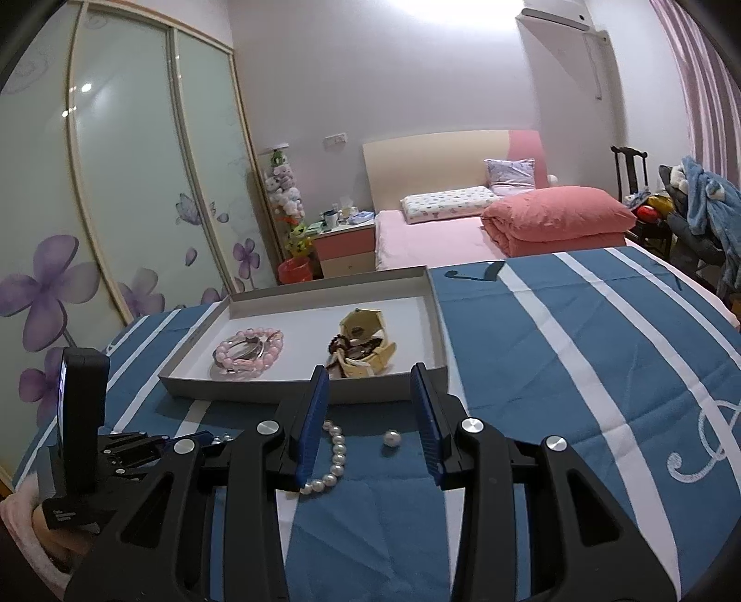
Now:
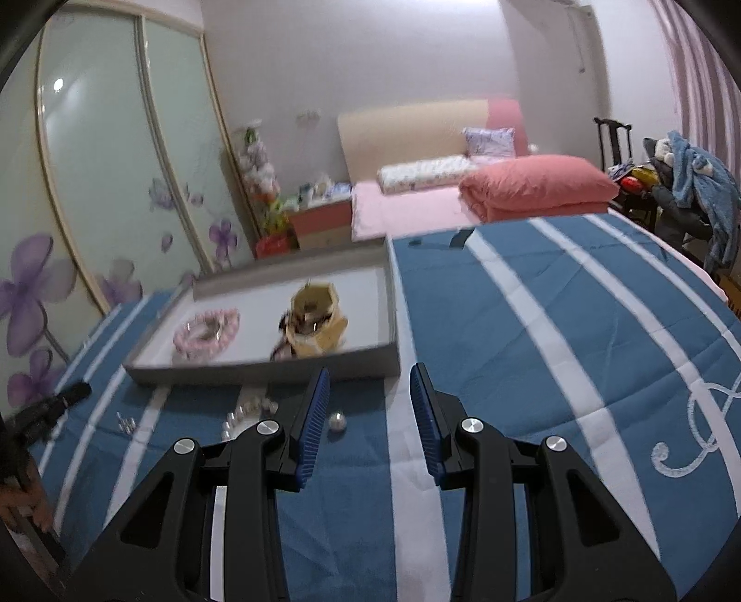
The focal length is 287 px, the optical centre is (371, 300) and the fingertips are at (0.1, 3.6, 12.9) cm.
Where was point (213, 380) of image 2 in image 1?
[256, 397]
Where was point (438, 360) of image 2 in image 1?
[480, 383]
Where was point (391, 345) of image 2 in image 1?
[439, 370]
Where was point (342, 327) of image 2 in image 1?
[391, 352]
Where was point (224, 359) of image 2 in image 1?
[268, 377]
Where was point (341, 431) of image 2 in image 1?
[395, 446]
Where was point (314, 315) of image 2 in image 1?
[360, 339]
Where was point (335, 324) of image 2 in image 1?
[385, 349]
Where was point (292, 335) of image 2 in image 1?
[342, 357]
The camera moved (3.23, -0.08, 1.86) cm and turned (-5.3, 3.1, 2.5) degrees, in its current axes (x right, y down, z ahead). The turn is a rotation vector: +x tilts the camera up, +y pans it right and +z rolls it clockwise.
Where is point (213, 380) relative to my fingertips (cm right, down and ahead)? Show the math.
In image 1: (256, 397)
Lens distortion: too large to triangulate
Depth by eye ≈ 23.2 cm
Right of the camera ≈ -14.9 cm
Down from the camera ≈ 7.5 cm
Offset = (right, down, depth) - fingertips = (-14.9, 7.5, 23.2) - (0.1, 3.6, 12.9) = (-15.0, 3.9, 10.3) cm
Between the fingers? no
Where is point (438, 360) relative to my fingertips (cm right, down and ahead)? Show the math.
In image 1: (480, 383)
Lens distortion: too large to triangulate
Depth by eye ≈ 22.1 cm
Right of the camera ≈ 5.4 cm
Down from the camera ≈ 4.8 cm
Offset = (right, down, depth) - fingertips = (5.4, 4.8, 22.1) - (0.1, 3.6, 12.9) = (5.3, 1.2, 9.2) cm
Between the fingers? no
